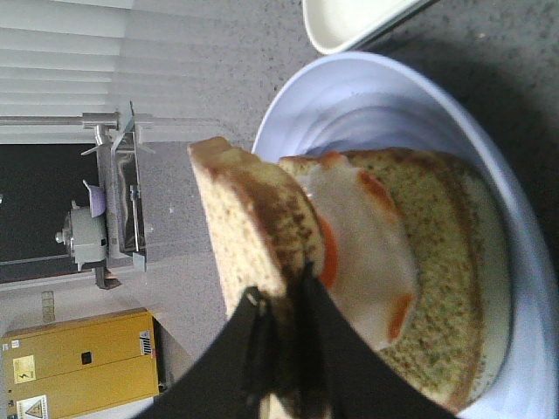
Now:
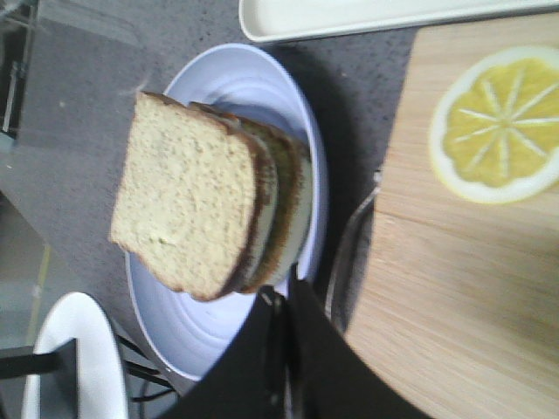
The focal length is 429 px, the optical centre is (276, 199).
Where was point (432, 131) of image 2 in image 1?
out of view
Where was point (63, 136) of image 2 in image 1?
[179, 241]
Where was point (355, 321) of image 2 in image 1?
out of view
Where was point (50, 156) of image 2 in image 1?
[173, 264]
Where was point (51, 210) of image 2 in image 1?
[186, 319]
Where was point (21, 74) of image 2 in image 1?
[138, 195]
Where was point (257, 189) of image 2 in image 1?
[408, 247]
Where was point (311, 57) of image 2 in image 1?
[420, 39]
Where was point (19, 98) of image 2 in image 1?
[141, 217]
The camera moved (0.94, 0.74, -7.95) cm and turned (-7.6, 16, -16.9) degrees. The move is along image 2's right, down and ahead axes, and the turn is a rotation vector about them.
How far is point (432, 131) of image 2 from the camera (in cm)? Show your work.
In image 1: out of view, so can't triangulate
Depth: about 18.6 cm
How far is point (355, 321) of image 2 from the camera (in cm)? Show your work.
In image 1: out of view, so can't triangulate
Depth: about 21.0 cm
